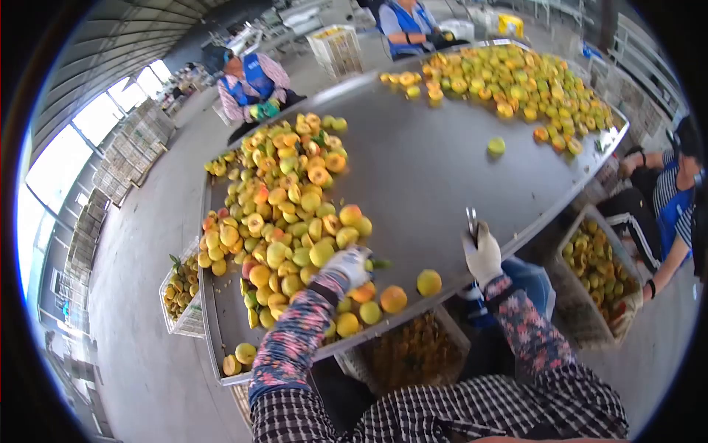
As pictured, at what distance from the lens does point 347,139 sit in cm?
89.5

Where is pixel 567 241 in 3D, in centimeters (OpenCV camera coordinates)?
(75.9, 5.6, 59.2)

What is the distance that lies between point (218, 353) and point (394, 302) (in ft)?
1.87

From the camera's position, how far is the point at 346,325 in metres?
0.51

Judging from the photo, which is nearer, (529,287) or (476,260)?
(476,260)

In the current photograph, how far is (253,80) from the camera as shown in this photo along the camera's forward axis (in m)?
1.09

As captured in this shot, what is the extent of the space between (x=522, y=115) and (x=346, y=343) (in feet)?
3.58

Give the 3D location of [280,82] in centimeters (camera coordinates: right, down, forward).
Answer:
(-52.4, -91.3, 116.5)

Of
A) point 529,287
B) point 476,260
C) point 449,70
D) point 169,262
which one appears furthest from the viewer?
point 169,262

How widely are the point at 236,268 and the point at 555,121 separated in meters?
1.45

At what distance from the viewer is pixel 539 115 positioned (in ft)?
2.37

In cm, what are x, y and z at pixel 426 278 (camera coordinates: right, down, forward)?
(14.8, 12.5, 51.8)

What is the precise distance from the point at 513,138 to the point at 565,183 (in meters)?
0.27

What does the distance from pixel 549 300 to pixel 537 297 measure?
121 mm

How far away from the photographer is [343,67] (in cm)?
184.8

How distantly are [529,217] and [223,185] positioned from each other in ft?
4.50

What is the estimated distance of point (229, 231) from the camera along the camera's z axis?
699 millimetres

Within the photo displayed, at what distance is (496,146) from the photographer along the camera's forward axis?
663 mm

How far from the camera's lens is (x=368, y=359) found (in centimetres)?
78.8

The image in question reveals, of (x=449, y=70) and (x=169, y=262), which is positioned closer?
(x=449, y=70)

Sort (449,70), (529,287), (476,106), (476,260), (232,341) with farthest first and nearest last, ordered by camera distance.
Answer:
(449,70), (476,106), (529,287), (232,341), (476,260)

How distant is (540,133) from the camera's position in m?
0.66

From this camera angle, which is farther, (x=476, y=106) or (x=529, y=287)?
(x=476, y=106)
